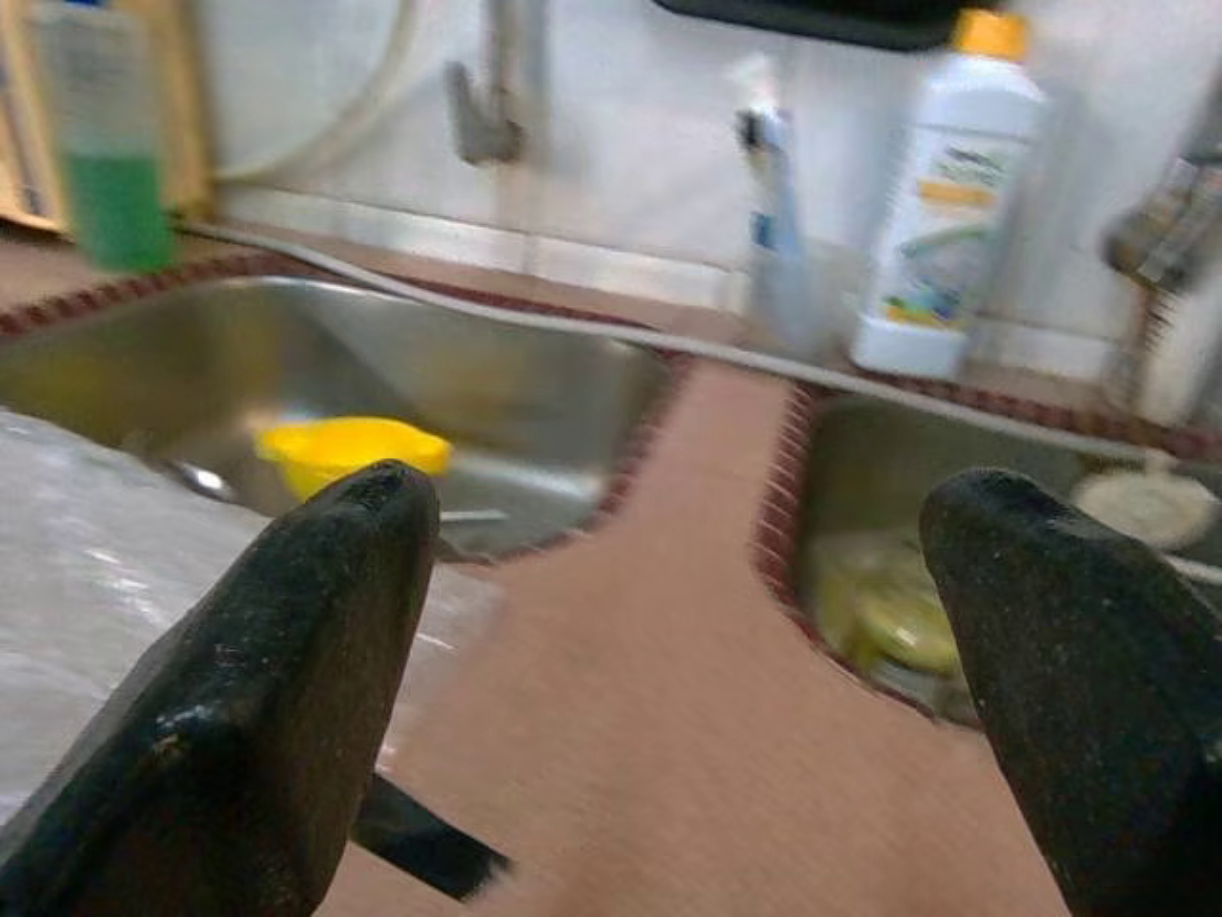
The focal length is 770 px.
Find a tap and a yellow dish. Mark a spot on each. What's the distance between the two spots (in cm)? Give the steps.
Tap: at (485, 132), depth ≈ 57.1 cm
Yellow dish: at (316, 453), depth ≈ 57.7 cm
Gap in the image plane ≈ 27.2 cm
Depth gap = 57.7 - 57.1 = 0.6 cm
Total distance = √(gap in the image plane² + depth gap²) = √(27.2² + 0.6²) = 27.2 cm
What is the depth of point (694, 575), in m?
0.317
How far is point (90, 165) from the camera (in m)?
0.536
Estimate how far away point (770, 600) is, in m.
0.306
